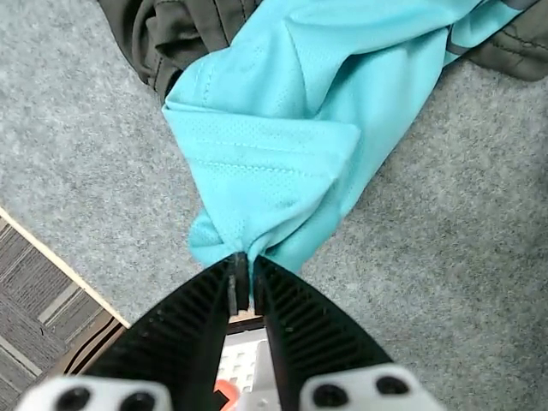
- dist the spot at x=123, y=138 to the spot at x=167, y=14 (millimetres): 78
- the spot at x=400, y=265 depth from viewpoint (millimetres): 236
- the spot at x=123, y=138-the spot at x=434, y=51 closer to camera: spot at x=434, y=51
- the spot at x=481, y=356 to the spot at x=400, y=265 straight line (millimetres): 83
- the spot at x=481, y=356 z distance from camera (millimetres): 248
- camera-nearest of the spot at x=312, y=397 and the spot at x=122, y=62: spot at x=312, y=397
